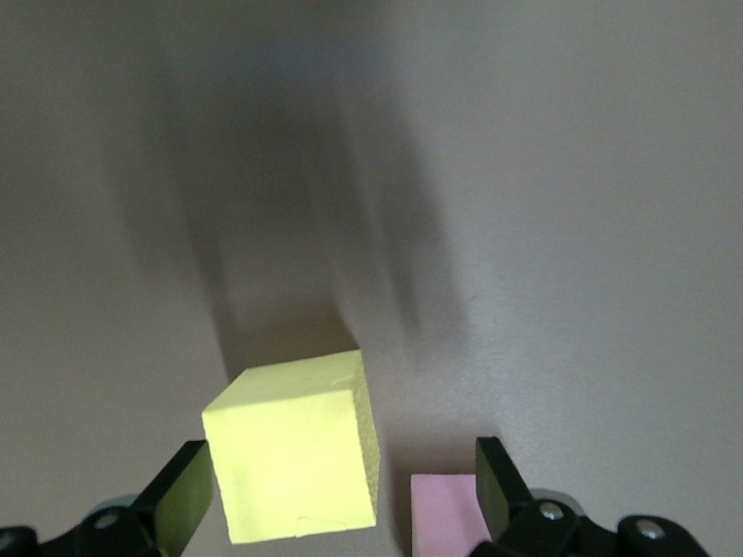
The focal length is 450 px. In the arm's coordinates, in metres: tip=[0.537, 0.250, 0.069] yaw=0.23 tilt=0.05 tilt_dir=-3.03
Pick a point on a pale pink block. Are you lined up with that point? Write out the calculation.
Pale pink block: at (449, 527)
Spot straight below the gripper: (348, 429)
Offset right in the image ≈ 0.042 m
Offset up in the image ≈ -0.054 m
Image right, in the arm's axes = (cos(yaw), sin(yaw)) = (cos(0.23), sin(0.23)) = (0.974, 0.228)
Image up, in the arm's axes = (-sin(yaw), cos(yaw)) = (-0.228, 0.974)
Move = offset right × image right + offset up × image up = 0.042 × (0.974, 0.228) + (-0.054) × (-0.228, 0.974) = (0.053, -0.043) m
Goal = tip + move = (0.537, 0.250) + (0.053, -0.043) = (0.590, 0.207) m
Length of the move = √(0.053² + (-0.043)²) = 0.068 m
Lined up (within 0.02 m)? 0.068 ≥ 0.02, so no
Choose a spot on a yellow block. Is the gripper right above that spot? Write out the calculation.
Yellow block: at (290, 429)
Spot straight below the gripper: (348, 429)
Offset right in the image ≈ -0.023 m
Offset up in the image ≈ 0.000 m
Image right, in the arm's axes = (cos(yaw), sin(yaw)) = (cos(0.23), sin(0.23)) = (0.974, 0.228)
Image up, in the arm's axes = (-sin(yaw), cos(yaw)) = (-0.228, 0.974)
Move = offset right × image right + offset up × image up = -0.023 × (0.974, 0.228) + 0.000 × (-0.228, 0.974) = (-0.022, -0.005) m
Goal = tip + move = (0.537, 0.250) + (-0.022, -0.005) = (0.515, 0.245) m
Length of the move = √((-0.022)² + (-0.005)²) = 0.023 m
Lined up (within 0.02 m)? 0.023 ≥ 0.02, so no
